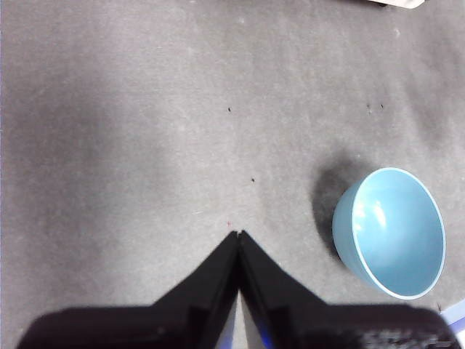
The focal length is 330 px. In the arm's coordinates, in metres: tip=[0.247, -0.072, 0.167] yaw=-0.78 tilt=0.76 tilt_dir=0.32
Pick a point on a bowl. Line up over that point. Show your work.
Bowl: pixel (392, 233)
Spot straight below the gripper: (159, 267)
Error right in the picture ~ 0.253 m
Error up in the picture ~ 0.040 m
Picture right, in the arm's axes = (cos(yaw), sin(yaw)) = (cos(-0.78), sin(-0.78)) = (0.711, -0.703)
Picture up, in the arm's axes = (-sin(yaw), cos(yaw)) = (0.703, 0.711)
Move = error right * picture right + error up * picture up = 0.253 * (0.711, -0.703) + 0.040 * (0.703, 0.711) = (0.208, -0.149) m
Goal = tip + move = (0.247, -0.072) + (0.208, -0.149) = (0.455, -0.221) m
Distance to move = sqrt(0.208**2 + (-0.149)**2) = 0.256 m
Already lined up (within 0.02 m)? 0.256 >= 0.02, so no
